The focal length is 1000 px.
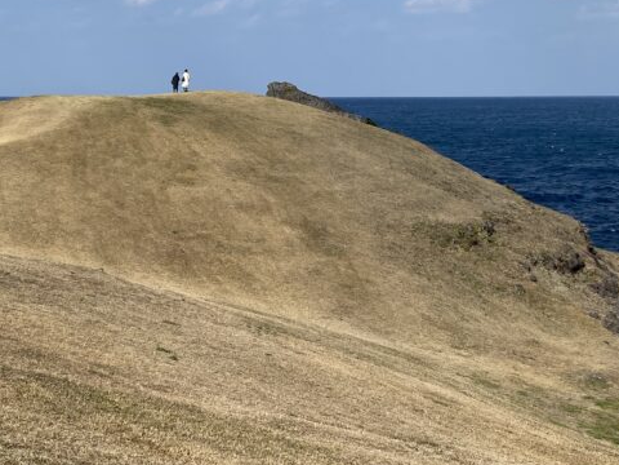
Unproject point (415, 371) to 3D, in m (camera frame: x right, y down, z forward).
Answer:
(3.30, 4.30, 31.45)

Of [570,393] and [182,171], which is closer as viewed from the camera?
[570,393]

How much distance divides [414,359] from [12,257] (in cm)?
1384

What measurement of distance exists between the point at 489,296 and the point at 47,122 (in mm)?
24379

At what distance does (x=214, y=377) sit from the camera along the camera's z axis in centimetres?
2438

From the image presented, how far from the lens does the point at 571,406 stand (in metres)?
32.9

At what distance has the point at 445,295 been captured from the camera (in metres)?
41.7

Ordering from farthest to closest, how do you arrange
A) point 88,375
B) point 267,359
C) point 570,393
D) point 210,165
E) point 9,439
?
point 210,165 → point 570,393 → point 267,359 → point 88,375 → point 9,439

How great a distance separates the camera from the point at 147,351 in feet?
82.1

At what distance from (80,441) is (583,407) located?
20239mm

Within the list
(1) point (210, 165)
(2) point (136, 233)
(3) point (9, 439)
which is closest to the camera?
(3) point (9, 439)

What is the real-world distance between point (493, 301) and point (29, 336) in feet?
78.4

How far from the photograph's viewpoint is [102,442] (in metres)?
17.6

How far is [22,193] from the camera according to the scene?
41.8 metres

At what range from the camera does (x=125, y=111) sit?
175ft

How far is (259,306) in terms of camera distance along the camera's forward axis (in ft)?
120

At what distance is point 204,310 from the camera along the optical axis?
106ft

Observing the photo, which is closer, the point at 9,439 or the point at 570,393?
the point at 9,439

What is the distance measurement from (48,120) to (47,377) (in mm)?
33583

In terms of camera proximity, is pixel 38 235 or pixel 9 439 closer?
pixel 9 439

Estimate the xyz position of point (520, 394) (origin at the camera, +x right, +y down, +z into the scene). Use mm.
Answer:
(6822, 5236, 32919)

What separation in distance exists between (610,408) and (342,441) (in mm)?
15156

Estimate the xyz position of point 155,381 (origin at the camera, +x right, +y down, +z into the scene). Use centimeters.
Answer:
(-345, 333, 2246)
